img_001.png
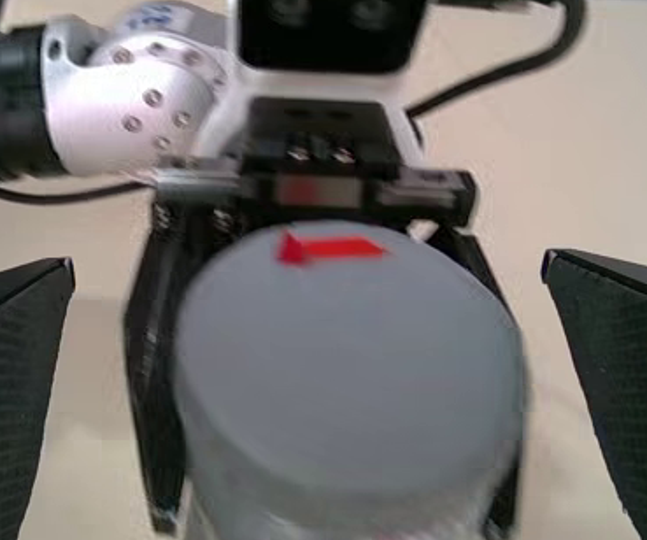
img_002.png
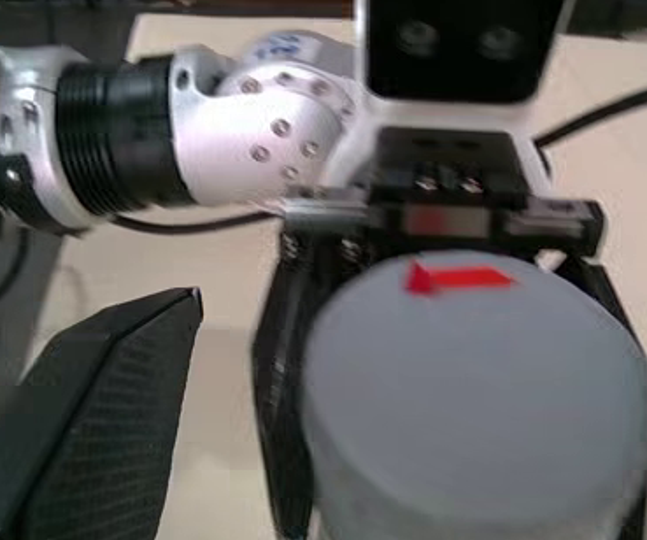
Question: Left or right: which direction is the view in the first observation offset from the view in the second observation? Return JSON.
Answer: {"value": "right"}

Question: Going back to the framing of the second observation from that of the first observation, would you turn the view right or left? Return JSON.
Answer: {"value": "left"}

